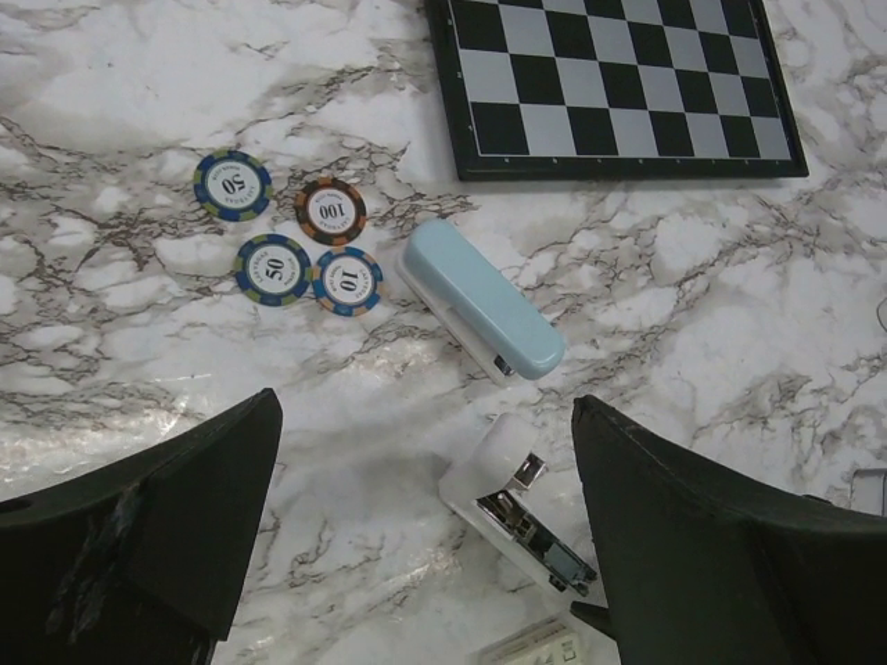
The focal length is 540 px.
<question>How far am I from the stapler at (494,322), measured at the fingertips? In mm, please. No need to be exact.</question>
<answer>Around 140 mm, I'd say.</answer>
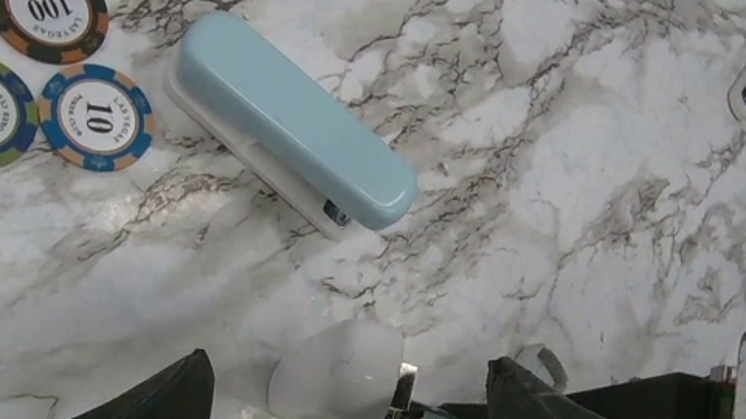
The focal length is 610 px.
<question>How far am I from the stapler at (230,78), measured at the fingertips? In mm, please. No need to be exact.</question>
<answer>Around 124 mm, I'd say.</answer>
